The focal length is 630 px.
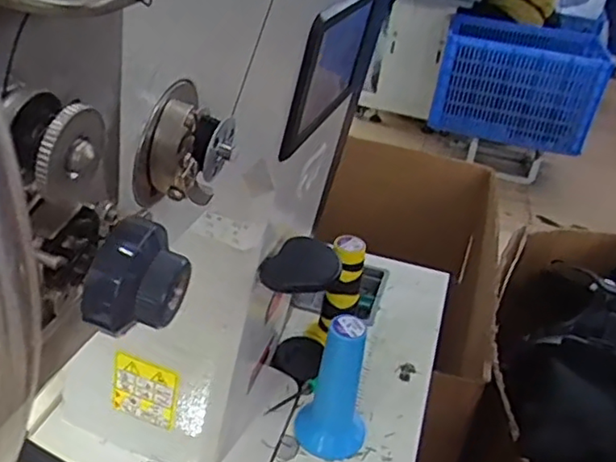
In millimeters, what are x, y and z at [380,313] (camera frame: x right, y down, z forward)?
(80, 91, 694)

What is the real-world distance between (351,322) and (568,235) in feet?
2.615

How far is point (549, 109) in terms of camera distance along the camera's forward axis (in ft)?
8.671

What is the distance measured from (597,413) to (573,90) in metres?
2.252

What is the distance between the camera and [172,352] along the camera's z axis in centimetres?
42.7

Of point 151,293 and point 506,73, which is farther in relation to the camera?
point 506,73

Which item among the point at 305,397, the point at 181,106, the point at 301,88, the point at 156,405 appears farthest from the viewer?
the point at 305,397

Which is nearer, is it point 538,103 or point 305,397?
point 305,397

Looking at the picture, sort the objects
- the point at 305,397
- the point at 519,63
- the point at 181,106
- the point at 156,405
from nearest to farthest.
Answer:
the point at 181,106 < the point at 156,405 < the point at 305,397 < the point at 519,63

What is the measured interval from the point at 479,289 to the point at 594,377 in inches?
18.27

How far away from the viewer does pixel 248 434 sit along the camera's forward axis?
0.530 m

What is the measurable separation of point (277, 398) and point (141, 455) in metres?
0.133

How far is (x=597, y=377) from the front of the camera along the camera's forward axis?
688 millimetres

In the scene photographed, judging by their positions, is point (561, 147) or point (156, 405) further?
point (561, 147)

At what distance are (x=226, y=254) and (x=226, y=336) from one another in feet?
0.219

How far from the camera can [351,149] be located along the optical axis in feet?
4.774

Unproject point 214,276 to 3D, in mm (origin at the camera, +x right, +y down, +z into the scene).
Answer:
(-57, 28, 381)

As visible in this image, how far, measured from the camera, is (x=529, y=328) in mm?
1083

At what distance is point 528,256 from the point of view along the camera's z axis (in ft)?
3.779

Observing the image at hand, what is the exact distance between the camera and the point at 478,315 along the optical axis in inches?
44.11

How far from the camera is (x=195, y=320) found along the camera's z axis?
1.321 feet

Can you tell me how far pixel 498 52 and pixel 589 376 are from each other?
84.28 inches

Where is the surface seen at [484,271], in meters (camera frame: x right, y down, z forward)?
(0.327, 0.075, 1.170)
